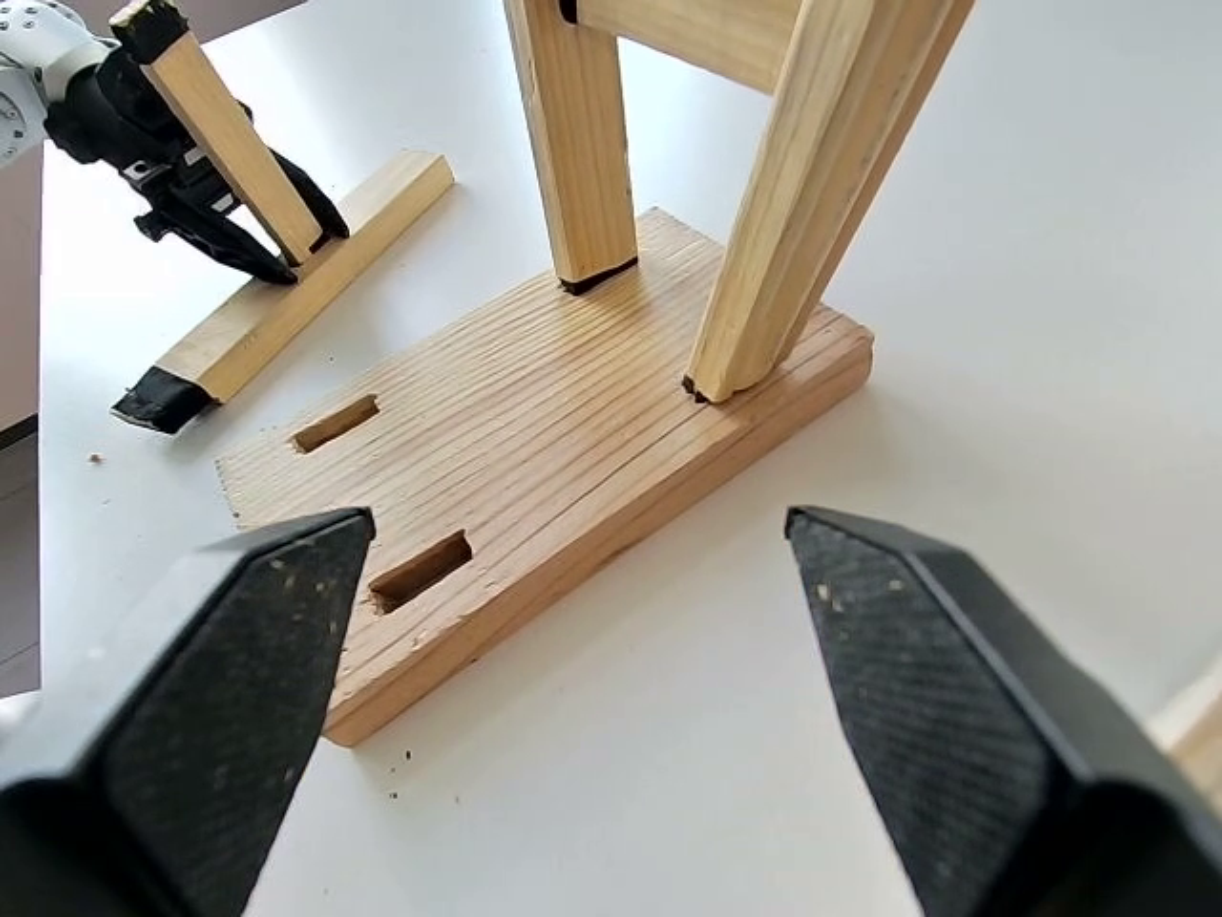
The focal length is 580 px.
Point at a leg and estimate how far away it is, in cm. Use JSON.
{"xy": [566, 62], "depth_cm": 19.9}
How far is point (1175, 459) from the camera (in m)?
0.181
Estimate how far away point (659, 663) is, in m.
0.180
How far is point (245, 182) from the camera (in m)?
0.285
